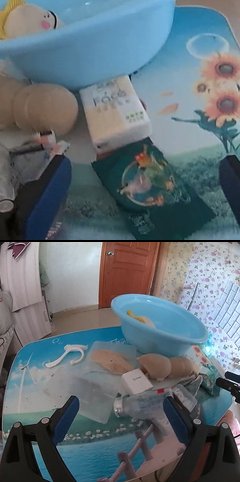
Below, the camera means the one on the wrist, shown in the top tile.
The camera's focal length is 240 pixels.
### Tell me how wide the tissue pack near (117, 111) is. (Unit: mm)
44 millimeters

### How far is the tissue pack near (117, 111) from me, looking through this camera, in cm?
18.2 centimeters

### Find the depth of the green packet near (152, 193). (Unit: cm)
14.9 centimeters

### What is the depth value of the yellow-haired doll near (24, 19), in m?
0.216 meters

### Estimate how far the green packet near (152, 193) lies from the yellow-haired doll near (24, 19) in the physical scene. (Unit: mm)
203 millimeters

